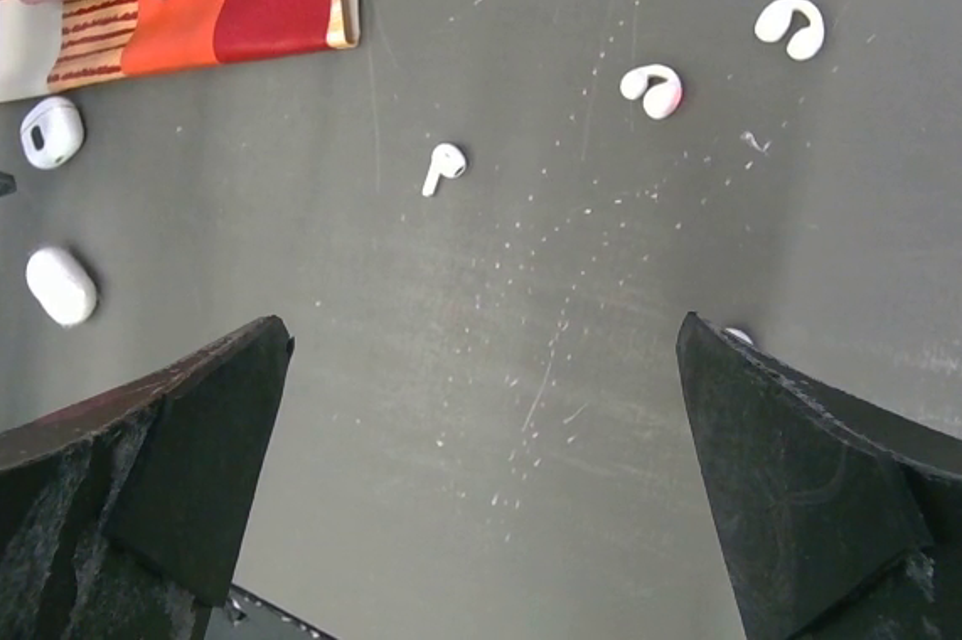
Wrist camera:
The straight-line distance between the gripper tips and the earbud @ (664, 96) is 192 millimetres.
